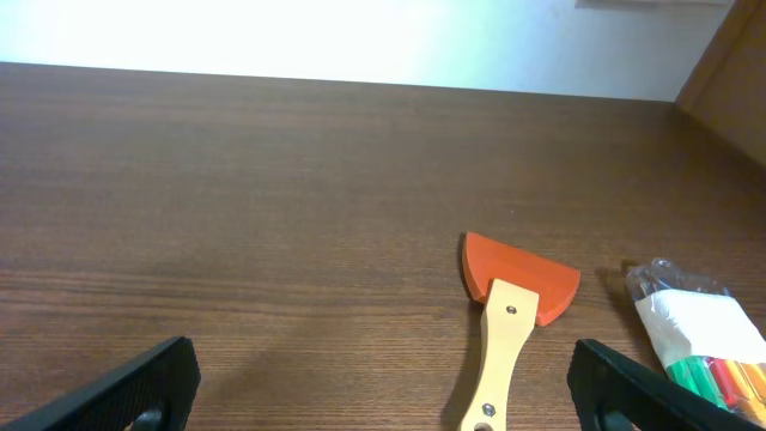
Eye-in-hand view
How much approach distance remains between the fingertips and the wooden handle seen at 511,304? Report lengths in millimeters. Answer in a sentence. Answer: The approach-axis offset between the TCP and the wooden handle seen at 511,304 is 154 millimetres.
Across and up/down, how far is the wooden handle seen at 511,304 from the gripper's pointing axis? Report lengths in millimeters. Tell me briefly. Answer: Go 93 millimetres to the right and 102 millimetres down.
